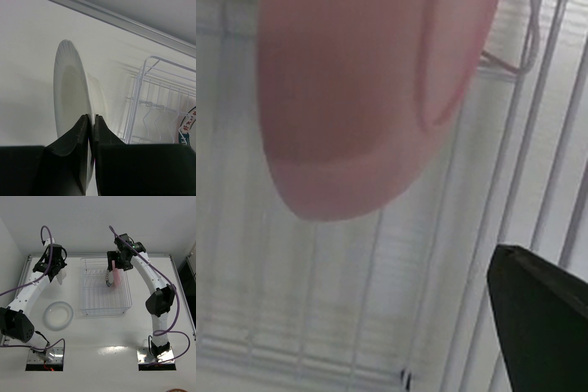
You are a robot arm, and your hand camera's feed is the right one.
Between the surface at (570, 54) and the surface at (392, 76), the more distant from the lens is the surface at (570, 54).
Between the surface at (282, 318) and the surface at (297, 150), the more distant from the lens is the surface at (282, 318).
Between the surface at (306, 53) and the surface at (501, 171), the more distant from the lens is the surface at (501, 171).
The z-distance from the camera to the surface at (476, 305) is 39 cm.
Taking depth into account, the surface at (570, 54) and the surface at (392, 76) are 20 cm apart.
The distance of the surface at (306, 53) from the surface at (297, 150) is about 3 cm.
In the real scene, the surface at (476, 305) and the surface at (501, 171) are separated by 8 cm, point to point.
